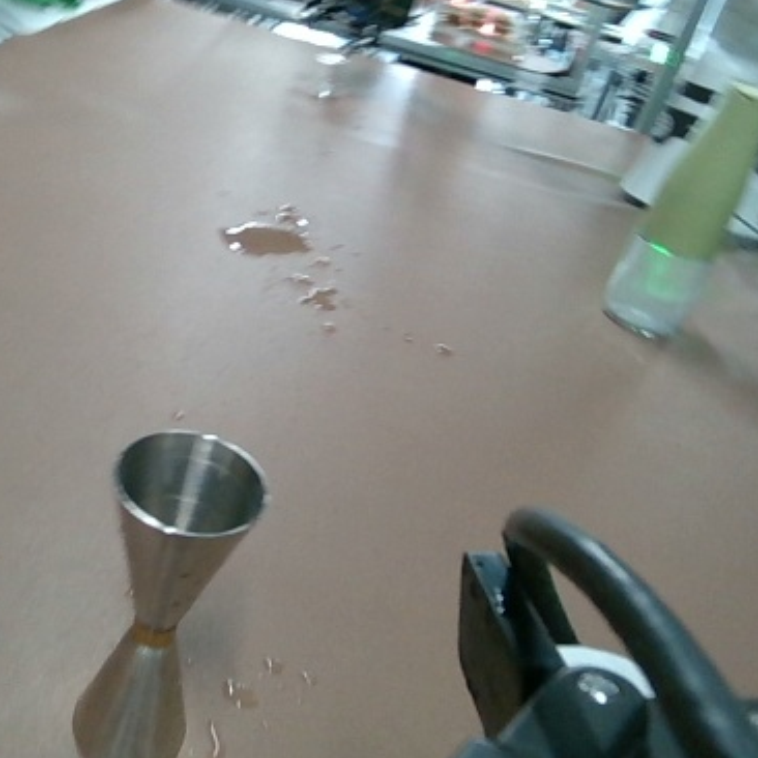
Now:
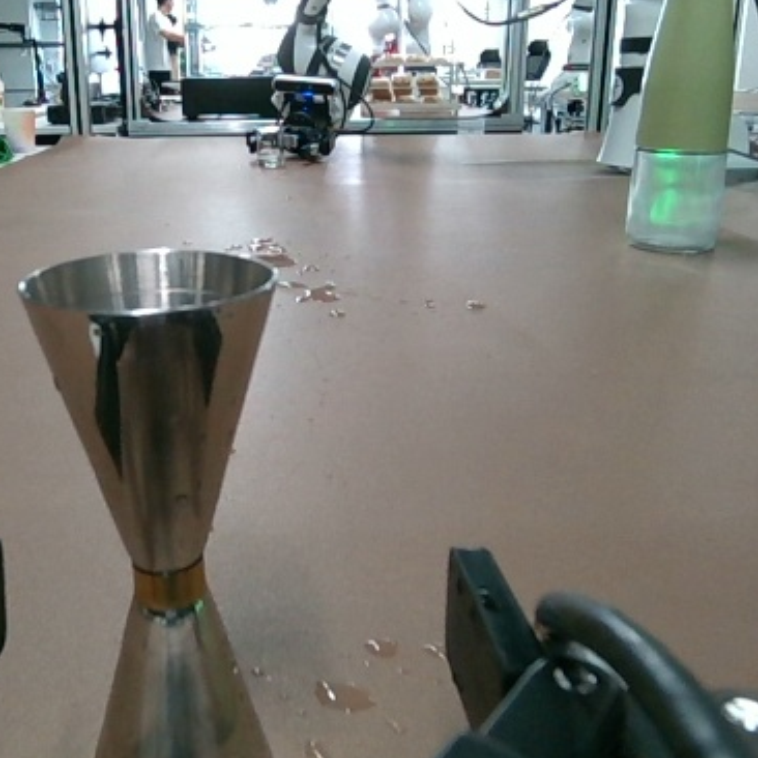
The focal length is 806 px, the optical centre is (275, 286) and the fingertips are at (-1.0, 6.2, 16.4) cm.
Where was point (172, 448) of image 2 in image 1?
[178, 583]
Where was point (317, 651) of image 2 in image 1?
[231, 656]
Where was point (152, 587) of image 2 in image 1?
[144, 634]
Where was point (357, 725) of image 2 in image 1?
[241, 718]
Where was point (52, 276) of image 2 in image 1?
[134, 450]
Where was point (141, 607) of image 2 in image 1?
[133, 640]
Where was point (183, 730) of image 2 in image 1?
[138, 713]
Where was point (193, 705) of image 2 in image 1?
[149, 703]
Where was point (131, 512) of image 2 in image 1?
[145, 601]
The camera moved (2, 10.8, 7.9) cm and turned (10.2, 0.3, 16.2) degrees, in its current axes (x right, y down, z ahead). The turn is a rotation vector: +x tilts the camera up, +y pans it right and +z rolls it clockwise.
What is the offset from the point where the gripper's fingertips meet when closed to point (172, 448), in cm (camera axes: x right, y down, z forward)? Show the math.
In image 1: (178, 583)
Lens distortion: small
Corrected for the turn = (178, 583) rotated by (-10.2, -0.3, -16.2) degrees = (281, 776)
Disparity in y = 776 − 448 = 328 px
Pixels from centre = 776 − 286 = 490 px
Depth = (focal length × move down − pixels from centre × move ahead) / disparity = (806 × 10.8 − 490 × 7.9) / 328 = (8704.8 − 3871) / 328 = 4833.8 / 328 = 14.7 cm
Right of the camera = (x − centre x) × depth / focal length = (172 − 275) × 14.7 / 806 = -1.9 cm
Down from the camera = (y − centre y) × depth / focal length = (448 − 286) × 14.7 / 806 = 3.0 cm
Offset = (right, down, depth) − fingertips = (-1.9, 3.0, 14.7) − (-1.0, 6.2, 16.4) = (-0.9, -3.2, -1.7) cm
Between the fingers? no
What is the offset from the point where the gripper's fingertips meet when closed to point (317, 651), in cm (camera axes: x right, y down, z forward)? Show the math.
In image 1: (231, 656)
Lens distortion: small
Corrected for the turn = (231, 656) rotated by (-10.2, -0.3, -16.2) degrees = (360, 843)
Disparity in y = 843 − 651 = 192 px
Pixels from centre = 843 − 286 = 557 px
Depth = (focal length × move down − pixels from centre × move ahead) / disparity = (806 × 10.8 − 557 × 7.9) / 192 = (8704.8 − 4400.3) / 192 = 4304.5 / 192 = 22.4 cm
Right of the camera = (x − centre x) × depth / focal length = (317 − 275) × 22.4 / 806 = 1.2 cm
Down from the camera = (y − centre y) × depth / focal length = (651 − 286) × 22.4 / 806 = 10.1 cm
Offset = (right, down, depth) − fingertips = (1.2, 10.1, 22.4) − (-1.0, 6.2, 16.4) = (2.2, 3.9, 6.0) cm
Between the fingers? no
